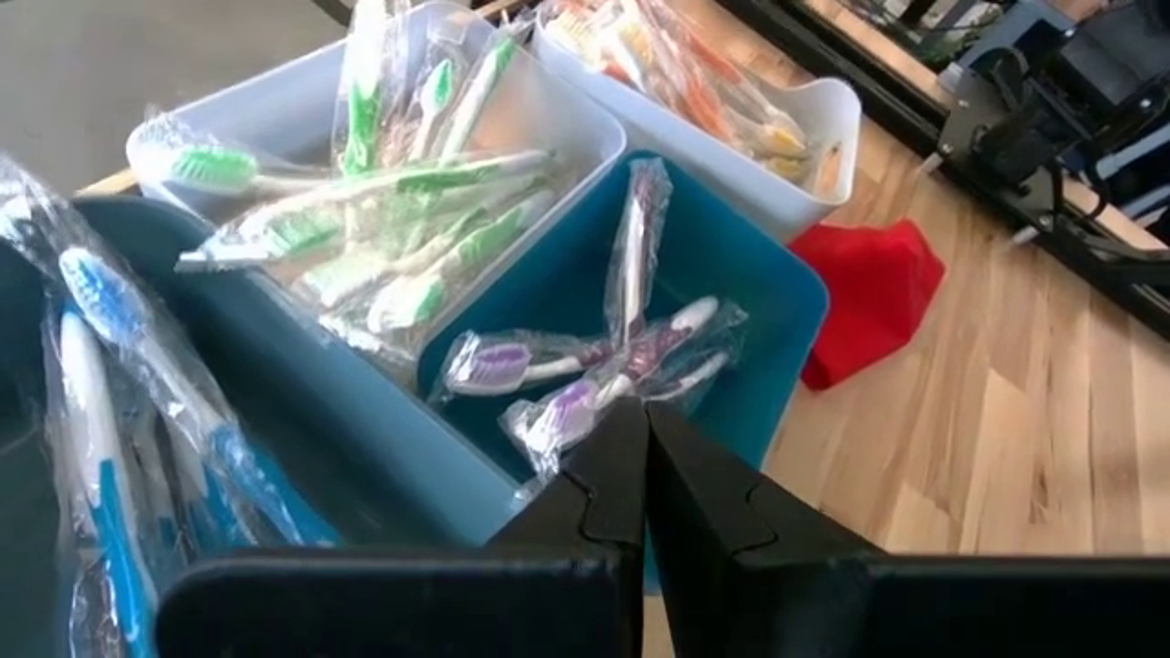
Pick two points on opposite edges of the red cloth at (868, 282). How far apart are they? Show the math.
Physical span ≈ 9.1 cm
Edge pixels: (864, 229), (876, 360)
Span in the image = sqrt((876 - 864)^2 + (360 - 229)^2) = 132 px
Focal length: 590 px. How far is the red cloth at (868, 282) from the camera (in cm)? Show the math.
Depth = focal length * physical span / span in the image = 590 * 9.1 / 132 = 40.7 cm
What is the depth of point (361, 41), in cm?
26.6
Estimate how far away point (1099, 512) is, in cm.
39.4
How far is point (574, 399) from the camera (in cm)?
19.3
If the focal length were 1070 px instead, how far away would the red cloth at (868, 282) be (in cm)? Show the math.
Depth = focal length * physical span / span in the image = 1070 * 9.1 / 132 = 73.8 cm
